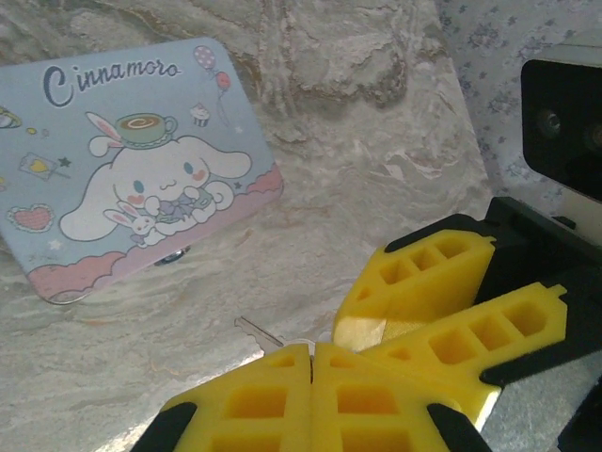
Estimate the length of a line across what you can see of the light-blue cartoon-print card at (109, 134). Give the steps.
Real size ≈ 12.7 cm
Edges: (75, 58), (164, 255)
Size in pixels = sqrt((164 - 75)^2 + (255 - 58)^2) = 216 px
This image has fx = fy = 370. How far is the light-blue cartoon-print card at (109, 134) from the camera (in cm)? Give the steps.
Depth = focal length * real size / size in pixels = 370 * 12.7 / 216 = 21.8 cm
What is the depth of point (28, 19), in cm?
26.8
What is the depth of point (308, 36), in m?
0.43
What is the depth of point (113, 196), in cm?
21.8
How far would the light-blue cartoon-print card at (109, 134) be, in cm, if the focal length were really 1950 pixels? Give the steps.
Depth = focal length * real size / size in pixels = 1950 * 12.7 / 216 = 114.7 cm
